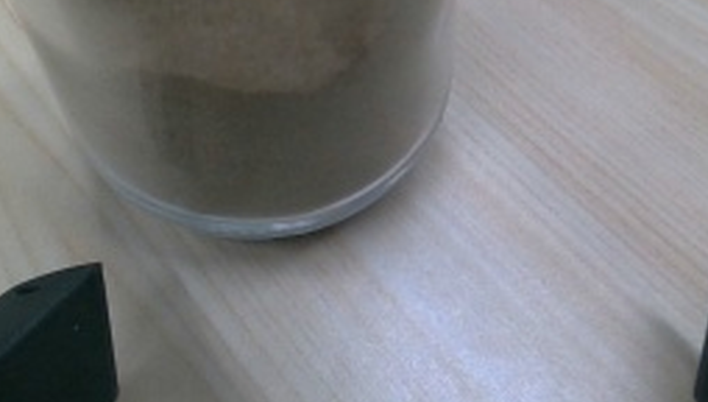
**Question:** Which has the larger distance to the camera, pixel (466, 182) or pixel (377, 121)?
**Answer:** Pixel (466, 182)

**Question:** Roughly how far is pixel (255, 369) from pixel (377, 121) in the actual scene?
**Answer:** 5.2 cm

**Question:** Which is closer to the camera if you compare pixel (18, 60) and pixel (698, 314)?
**Answer:** Pixel (698, 314)

**Question:** how far between pixel (422, 65) and pixel (698, 314)
**Answer:** 7.6 cm

